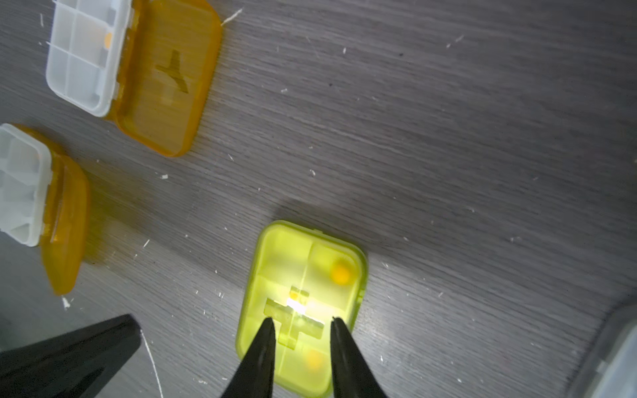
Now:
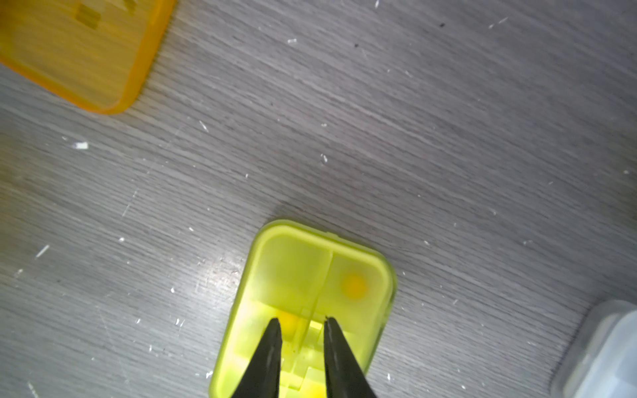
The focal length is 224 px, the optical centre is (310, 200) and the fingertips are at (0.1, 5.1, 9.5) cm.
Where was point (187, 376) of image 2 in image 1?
[227, 335]
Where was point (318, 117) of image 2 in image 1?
[306, 142]
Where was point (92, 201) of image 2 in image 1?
[170, 211]
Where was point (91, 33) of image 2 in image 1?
[168, 108]
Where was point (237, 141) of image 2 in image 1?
[252, 165]
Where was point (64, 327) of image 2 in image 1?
[157, 293]
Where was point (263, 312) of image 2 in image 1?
[270, 288]
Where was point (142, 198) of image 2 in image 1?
[197, 208]
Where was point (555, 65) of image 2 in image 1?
[522, 66]
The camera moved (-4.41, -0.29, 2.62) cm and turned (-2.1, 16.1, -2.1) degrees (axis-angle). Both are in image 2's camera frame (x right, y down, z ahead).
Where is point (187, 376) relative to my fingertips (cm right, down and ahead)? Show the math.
Match in image 1: (227, 335)
Lens distortion: small
Corrected for the turn = (227, 335) rotated by (2.1, -16.1, 2.1) degrees = (142, 340)
Parallax in x = 142 - 187 = -45 px
Pixels from centre = 142 - 310 = -168 px
Depth = (focal length * move right - pixels from centre * move ahead) / parallax = (224 * (-4.41) - (-168) * 2.62) / (-45) = (-987.84 - (-440.16)) / (-45) = -547.68 / (-45) = 12.2 cm
Right of the camera ~ -6.7 cm
Down from the camera ~ 9.0 cm
Offset = (right, down, depth) - fingertips = (-6.7, 9.0, 12.2) - (0.1, 5.1, 9.5) = (-6.8, 3.9, 2.7) cm
Would the fingertips close on that exact spot? no
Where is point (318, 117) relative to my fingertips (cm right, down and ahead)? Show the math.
Match in image 1: (306, 142)
Lens distortion: small
Corrected for the turn = (306, 142) rotated by (2.1, -16.1, 2.1) degrees = (243, 129)
Parallax in x = 243 - 318 = -75 px
Pixels from centre = 243 - 310 = -67 px
Depth = (focal length * move right - pixels from centre * move ahead) / parallax = (224 * (-4.41) - (-67) * 2.62) / (-75) = (-987.84 - (-175.54)) / (-75) = -812.3 / (-75) = 10.8 cm
Right of the camera ~ 0.4 cm
Down from the camera ~ -3.7 cm
Offset = (right, down, depth) - fingertips = (0.4, -3.7, 10.8) - (0.1, 5.1, 9.5) = (0.3, -8.8, 1.3) cm
Would the fingertips close on that exact spot? no
